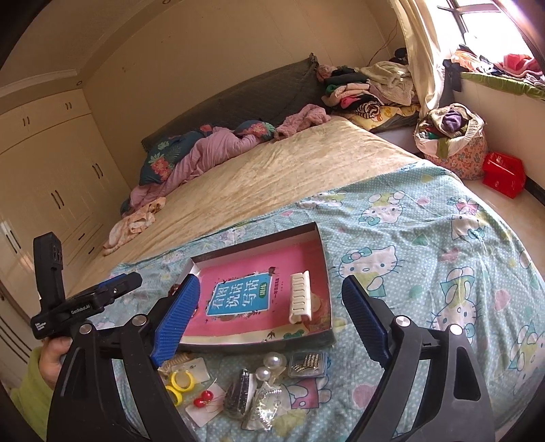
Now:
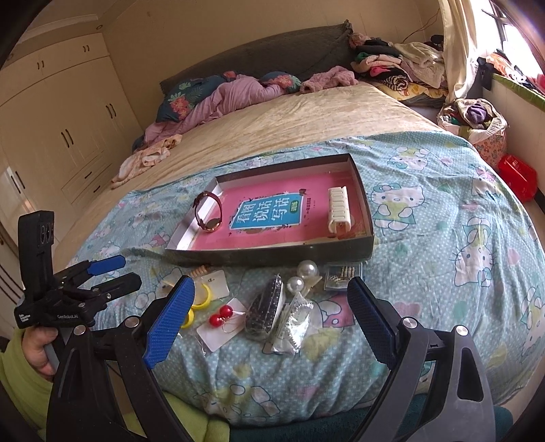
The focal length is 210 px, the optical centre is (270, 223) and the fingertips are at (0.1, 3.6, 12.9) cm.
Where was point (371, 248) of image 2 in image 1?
[332, 337]
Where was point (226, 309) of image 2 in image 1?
[206, 394]
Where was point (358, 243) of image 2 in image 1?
[316, 336]
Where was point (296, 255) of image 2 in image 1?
[263, 345]
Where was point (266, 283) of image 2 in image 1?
[239, 371]
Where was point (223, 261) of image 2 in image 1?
[202, 349]
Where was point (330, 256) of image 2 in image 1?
[295, 344]
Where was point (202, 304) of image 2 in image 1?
[187, 388]
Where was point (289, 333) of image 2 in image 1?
[259, 415]
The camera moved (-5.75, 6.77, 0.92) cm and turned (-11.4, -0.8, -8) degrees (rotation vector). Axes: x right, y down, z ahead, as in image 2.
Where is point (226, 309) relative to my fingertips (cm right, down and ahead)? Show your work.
Same point in image 1: (206, 394)
Lens distortion: too large to triangulate
Depth by eye ≈ 23.0 cm
Right of the camera ≈ -5.3 cm
Down from the camera ≈ 10.3 cm
Offset = (right, down, depth) - fingertips = (-5.3, 10.3, 23.0) - (0.1, 3.6, 12.9) = (-5.4, 6.7, 10.1) cm
Is that point where the fingertips would close? no
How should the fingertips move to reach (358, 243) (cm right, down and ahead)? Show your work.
Same point in image 1: (316, 336)
Lens distortion: noticeable, but triangulation still works here
Corrected for the turn = (316, 336) rotated by (11.4, 0.8, 8) degrees = (303, 292)
Disparity in x = 303 - 358 = -55 px
Pixels from centre = 303 - 270 = 33 px
Depth = (focal length * move right - pixels from centre * move ahead) / disparity = (210 * (-5.75) - 33 * 0.92) / (-55) = (-1207.5 - 30.36) / (-55) = -1237.86 / (-55) = 22.5 cm
Right of the camera ≈ 10.1 cm
Down from the camera ≈ 2.3 cm
Offset = (right, down, depth) - fingertips = (10.1, 2.3, 22.5) - (0.1, 3.6, 12.9) = (10.0, -1.3, 9.6) cm
Is that point where the fingertips would close? no
